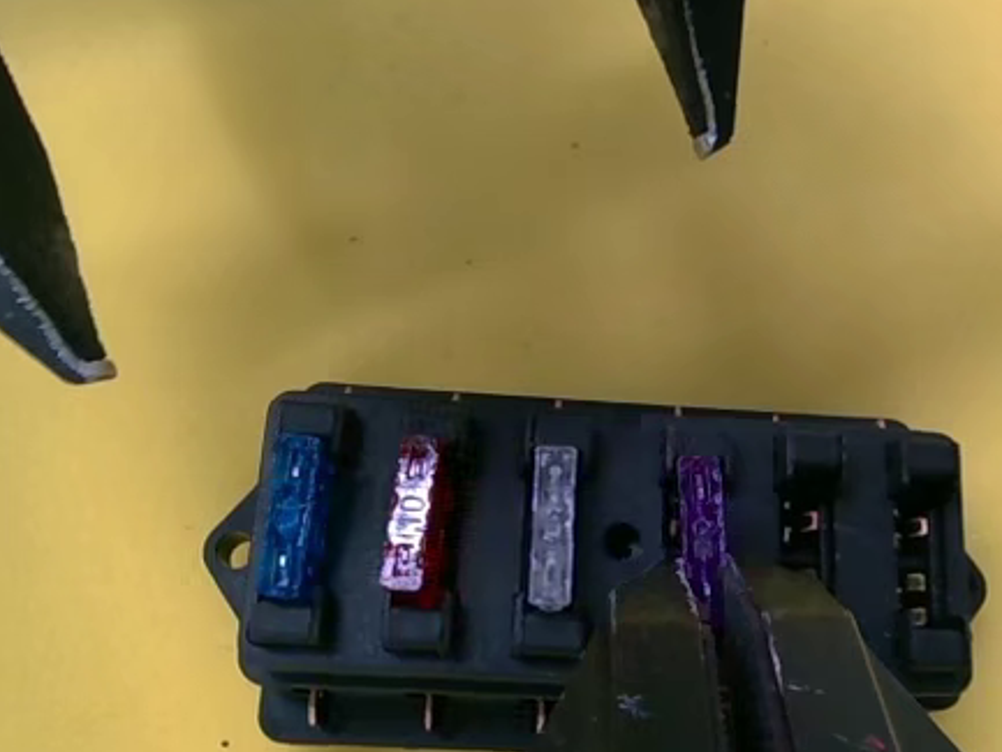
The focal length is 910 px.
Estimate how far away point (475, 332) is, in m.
0.148
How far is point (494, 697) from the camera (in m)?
0.115
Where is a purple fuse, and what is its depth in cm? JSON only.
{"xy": [700, 475], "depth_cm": 11.5}
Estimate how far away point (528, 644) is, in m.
0.111
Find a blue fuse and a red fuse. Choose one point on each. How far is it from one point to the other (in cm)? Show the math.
Blue fuse: pixel (292, 547), depth ≈ 11.0 cm
Red fuse: pixel (417, 547), depth ≈ 11.0 cm
Gap across the image ≈ 1.5 cm
Depth gap = 11.0 - 11.0 = 0.0 cm
Total distance = √(gap across the image² + depth gap²) = √(1.5² + 0.0²) = 1.5 cm
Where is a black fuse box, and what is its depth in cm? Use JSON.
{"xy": [364, 662], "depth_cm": 11.1}
